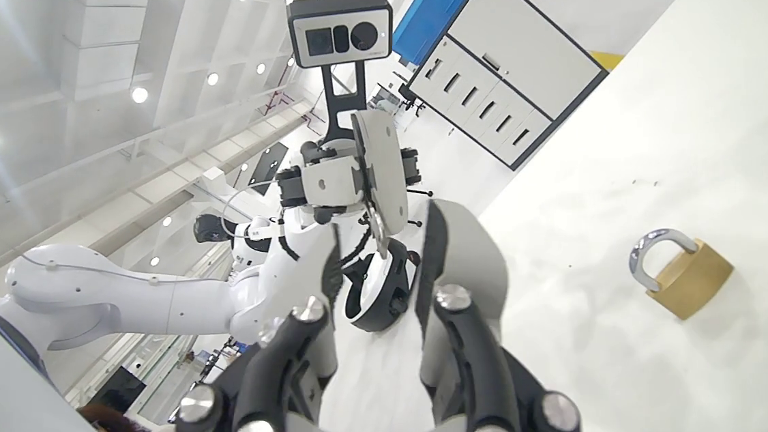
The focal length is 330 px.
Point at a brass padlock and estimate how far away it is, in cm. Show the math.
Location: (697, 273)
Opposite edges: (654, 298), (698, 239)
Size in pixels = √((698 - 654)² + (298 - 239)²) = 74 px
Actual size ≈ 4.3 cm
Depth = focal length × actual size / size in pixels = 330 × 4.3 / 74 = 19.2 cm
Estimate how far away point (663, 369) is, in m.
0.194
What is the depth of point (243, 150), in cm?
682.0
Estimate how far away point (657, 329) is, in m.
0.211
